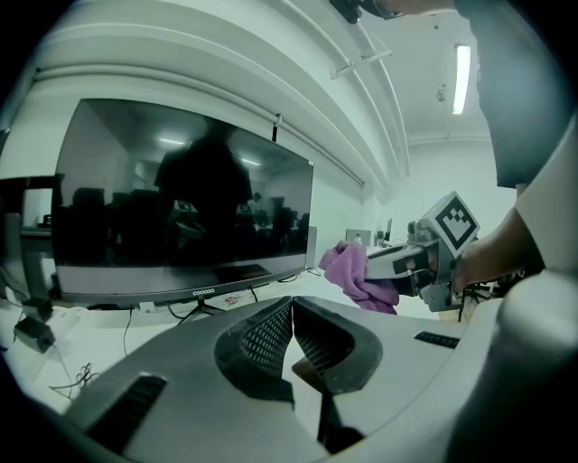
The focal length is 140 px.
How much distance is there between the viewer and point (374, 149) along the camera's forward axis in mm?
1532

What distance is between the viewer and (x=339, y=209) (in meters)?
1.459

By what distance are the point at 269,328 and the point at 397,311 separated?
479mm

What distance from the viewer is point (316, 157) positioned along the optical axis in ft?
3.742

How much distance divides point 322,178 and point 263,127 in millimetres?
693

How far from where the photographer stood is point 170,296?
19.3cm

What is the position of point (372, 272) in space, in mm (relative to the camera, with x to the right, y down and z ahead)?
(116, 60, 172)

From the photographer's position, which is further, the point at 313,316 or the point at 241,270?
the point at 241,270

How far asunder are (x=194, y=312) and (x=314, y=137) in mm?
1332

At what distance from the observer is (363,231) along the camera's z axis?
4.080ft

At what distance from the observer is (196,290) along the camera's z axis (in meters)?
0.227

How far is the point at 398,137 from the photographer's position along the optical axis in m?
1.063

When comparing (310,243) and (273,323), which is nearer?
(273,323)

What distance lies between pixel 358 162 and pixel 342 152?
0.338 metres

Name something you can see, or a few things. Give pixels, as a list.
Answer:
- ceiling strip light (462, 80)

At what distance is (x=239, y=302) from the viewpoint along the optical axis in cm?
38.3

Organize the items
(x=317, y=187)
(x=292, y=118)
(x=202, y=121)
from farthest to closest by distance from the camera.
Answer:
1. (x=317, y=187)
2. (x=292, y=118)
3. (x=202, y=121)

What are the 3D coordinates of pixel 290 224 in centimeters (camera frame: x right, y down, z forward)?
(-0.1, -1.6, 38.0)
